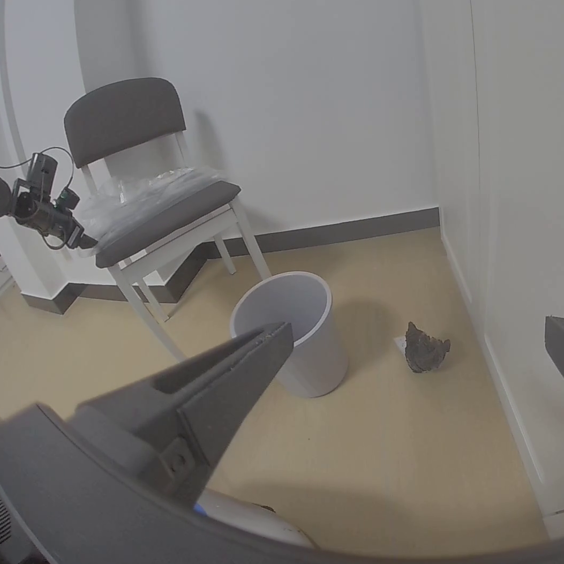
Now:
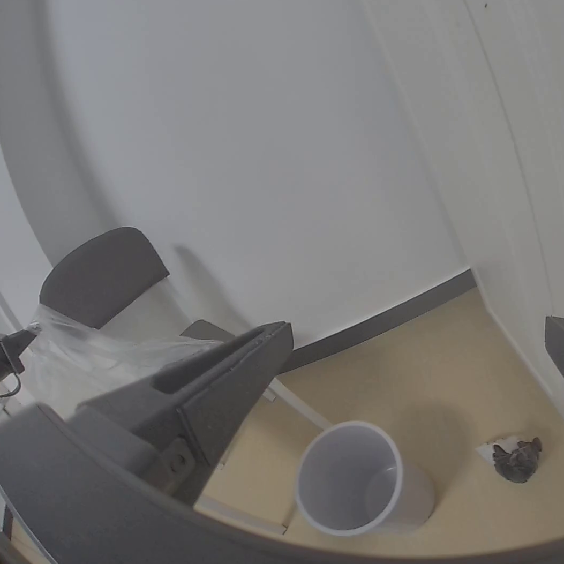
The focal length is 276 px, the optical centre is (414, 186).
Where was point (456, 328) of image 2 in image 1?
[411, 250]
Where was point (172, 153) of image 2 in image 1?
[222, 31]
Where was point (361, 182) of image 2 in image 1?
[371, 100]
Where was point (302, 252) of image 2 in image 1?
[303, 144]
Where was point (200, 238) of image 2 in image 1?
[222, 108]
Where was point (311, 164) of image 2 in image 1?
[335, 72]
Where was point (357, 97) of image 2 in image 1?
[389, 30]
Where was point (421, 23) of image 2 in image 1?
out of view
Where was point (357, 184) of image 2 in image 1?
[367, 100]
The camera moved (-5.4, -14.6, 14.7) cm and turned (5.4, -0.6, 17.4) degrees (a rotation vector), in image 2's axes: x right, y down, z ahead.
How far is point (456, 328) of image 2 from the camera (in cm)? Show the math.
In image 1: (411, 250)
Lens distortion: too large to triangulate
Estimated depth: about 86.6 cm
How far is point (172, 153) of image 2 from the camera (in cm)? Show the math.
In image 1: (222, 31)
Lens distortion: too large to triangulate
Estimated depth: about 65.3 cm
